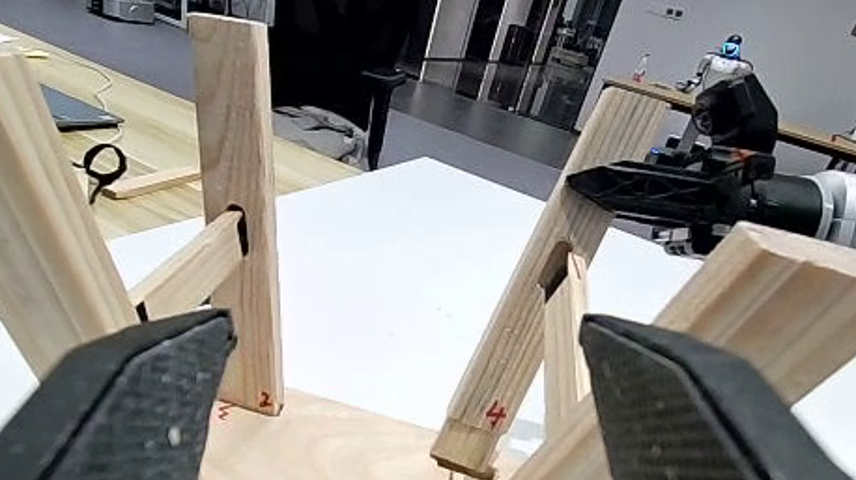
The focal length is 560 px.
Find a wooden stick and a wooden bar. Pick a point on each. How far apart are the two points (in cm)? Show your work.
Wooden stick: at (230, 45), depth ~ 22.2 cm
Wooden bar: at (197, 269), depth ~ 20.8 cm
Gap in the image plane ~ 8.9 cm
Depth gap = 22.2 - 20.8 = 1.4 cm
Distance = sqrt(gap in the image plane**2 + depth gap**2) = sqrt(8.9**2 + 1.4**2) = 9.0 cm
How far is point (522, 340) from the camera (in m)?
0.312
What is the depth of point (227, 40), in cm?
22.1
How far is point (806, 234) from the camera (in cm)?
33.2
